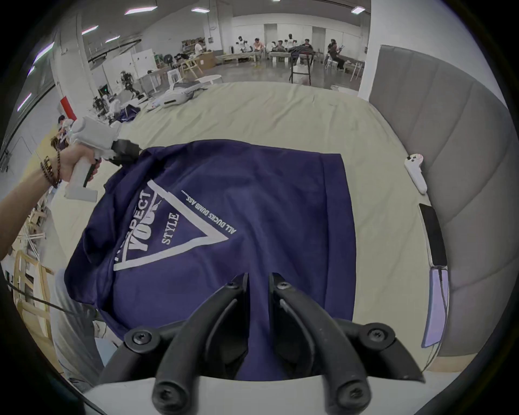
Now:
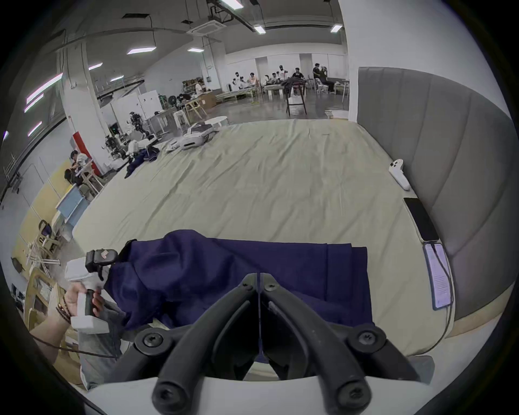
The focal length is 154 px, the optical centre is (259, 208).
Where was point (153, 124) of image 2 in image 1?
[145, 83]
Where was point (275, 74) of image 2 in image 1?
[282, 42]
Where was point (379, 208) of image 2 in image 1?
[392, 212]
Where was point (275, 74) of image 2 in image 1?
[282, 41]
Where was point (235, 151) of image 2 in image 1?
[218, 111]
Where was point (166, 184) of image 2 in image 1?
hidden
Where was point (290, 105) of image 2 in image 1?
[294, 73]
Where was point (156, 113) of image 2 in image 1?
[149, 71]
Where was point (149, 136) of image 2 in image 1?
[138, 96]
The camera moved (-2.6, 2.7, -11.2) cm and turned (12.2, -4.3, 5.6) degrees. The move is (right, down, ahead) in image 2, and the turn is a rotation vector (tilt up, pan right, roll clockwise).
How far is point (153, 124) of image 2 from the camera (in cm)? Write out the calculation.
Match in image 1: (145, 83)
Lens distortion: too large to triangulate
Depth ≈ 369.9 cm
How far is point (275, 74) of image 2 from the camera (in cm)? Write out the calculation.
Match in image 1: (282, 41)
Lens distortion: too large to triangulate
Depth ≈ 459.7 cm
